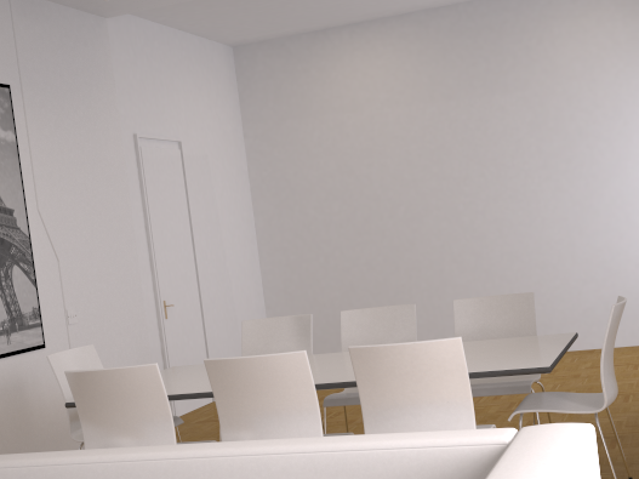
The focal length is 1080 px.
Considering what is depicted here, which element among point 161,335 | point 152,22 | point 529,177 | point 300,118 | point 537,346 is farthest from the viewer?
point 300,118

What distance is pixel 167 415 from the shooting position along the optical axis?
15.7 ft

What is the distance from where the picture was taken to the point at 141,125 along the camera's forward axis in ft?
30.5

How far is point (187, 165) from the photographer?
10065mm

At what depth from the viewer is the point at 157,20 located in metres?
9.71

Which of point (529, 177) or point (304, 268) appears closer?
point (529, 177)

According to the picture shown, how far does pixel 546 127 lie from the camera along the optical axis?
10.4 metres

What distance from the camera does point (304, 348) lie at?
6.59 metres

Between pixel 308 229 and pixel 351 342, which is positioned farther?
pixel 308 229

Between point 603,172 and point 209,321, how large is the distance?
13.1ft

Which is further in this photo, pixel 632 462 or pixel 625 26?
pixel 625 26

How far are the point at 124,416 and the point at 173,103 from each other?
5.56m

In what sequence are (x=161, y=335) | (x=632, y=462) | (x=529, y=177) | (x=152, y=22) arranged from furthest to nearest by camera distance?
(x=529, y=177) → (x=152, y=22) → (x=161, y=335) → (x=632, y=462)

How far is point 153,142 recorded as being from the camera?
9468mm

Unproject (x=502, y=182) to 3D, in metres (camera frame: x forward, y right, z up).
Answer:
(10.59, 1.79, 0.55)

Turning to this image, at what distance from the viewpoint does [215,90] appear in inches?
429

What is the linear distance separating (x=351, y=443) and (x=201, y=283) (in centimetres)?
743

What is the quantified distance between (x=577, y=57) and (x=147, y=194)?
4.29 m

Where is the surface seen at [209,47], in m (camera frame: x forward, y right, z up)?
(10.87, -1.11, 1.92)

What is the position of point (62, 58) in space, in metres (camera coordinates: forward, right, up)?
(7.91, -1.88, 1.32)

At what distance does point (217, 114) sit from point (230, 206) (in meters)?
0.93

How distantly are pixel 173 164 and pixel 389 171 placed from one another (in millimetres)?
2361

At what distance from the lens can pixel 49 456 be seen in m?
3.04
